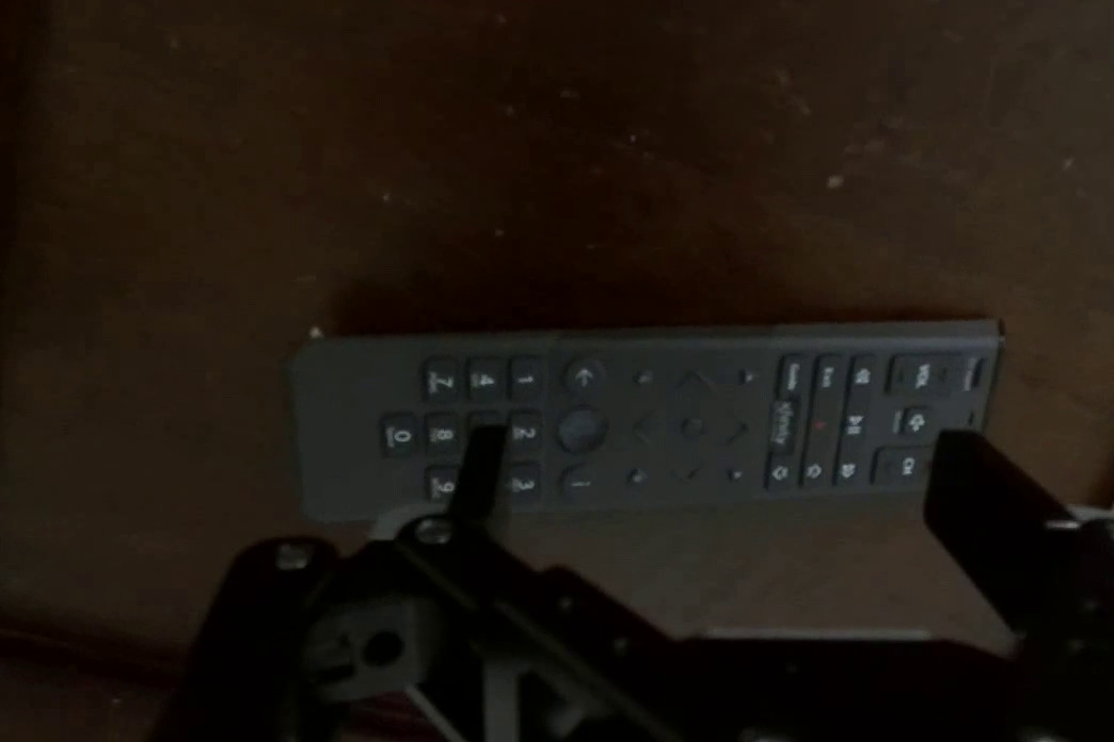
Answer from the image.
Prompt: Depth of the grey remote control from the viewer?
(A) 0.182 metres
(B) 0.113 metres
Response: (A) 0.182 metres

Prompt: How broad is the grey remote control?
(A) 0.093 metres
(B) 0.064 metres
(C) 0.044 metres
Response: (C) 0.044 metres

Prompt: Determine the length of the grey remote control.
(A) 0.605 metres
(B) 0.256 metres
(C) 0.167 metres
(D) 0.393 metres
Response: (C) 0.167 metres

